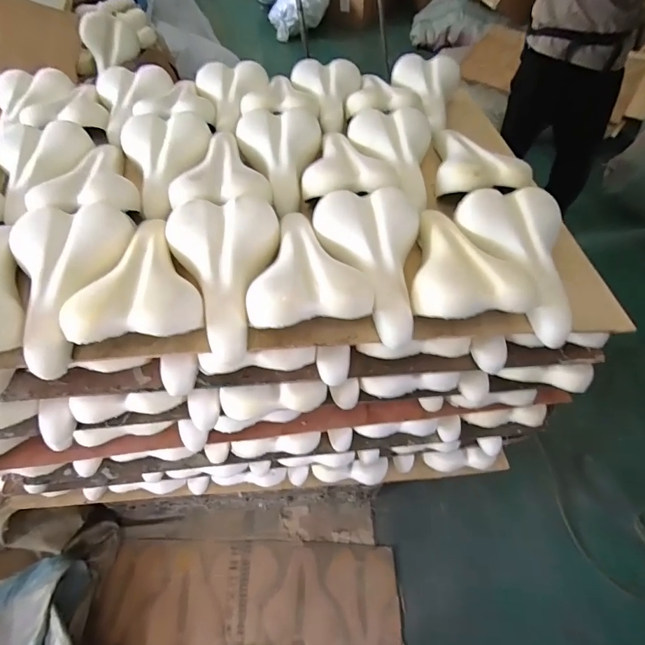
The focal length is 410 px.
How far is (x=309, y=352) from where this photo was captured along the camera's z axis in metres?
0.595

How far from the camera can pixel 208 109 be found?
33.19 inches

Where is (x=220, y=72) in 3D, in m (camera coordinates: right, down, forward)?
(-0.230, -0.561, 0.923)

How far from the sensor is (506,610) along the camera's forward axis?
106.9 centimetres

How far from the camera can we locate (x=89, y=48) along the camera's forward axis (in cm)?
142.2

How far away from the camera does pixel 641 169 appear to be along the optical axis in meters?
1.740

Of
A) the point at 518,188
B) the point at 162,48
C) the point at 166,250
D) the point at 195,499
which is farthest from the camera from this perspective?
the point at 162,48

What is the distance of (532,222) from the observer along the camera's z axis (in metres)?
0.611

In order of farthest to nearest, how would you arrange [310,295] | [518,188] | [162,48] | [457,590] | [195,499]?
[162,48] > [195,499] > [457,590] > [518,188] > [310,295]

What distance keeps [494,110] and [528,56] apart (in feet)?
4.136

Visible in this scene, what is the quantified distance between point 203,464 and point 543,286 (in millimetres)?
640

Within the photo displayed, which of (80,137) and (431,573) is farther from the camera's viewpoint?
(431,573)

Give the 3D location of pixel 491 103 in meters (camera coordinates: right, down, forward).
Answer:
(0.984, -1.277, 2.394)

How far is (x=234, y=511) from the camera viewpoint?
4.092 ft

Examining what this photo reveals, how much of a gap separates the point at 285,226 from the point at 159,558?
1093 millimetres

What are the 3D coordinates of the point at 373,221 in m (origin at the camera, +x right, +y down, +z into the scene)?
(0.075, -0.149, 0.605)

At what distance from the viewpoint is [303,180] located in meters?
0.684

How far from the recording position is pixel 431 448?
32.01 inches

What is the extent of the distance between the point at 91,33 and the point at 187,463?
1.479 m

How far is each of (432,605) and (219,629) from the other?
22.37 inches

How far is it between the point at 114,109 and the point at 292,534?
1190mm

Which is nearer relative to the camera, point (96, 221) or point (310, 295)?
point (310, 295)

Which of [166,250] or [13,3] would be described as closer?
[166,250]
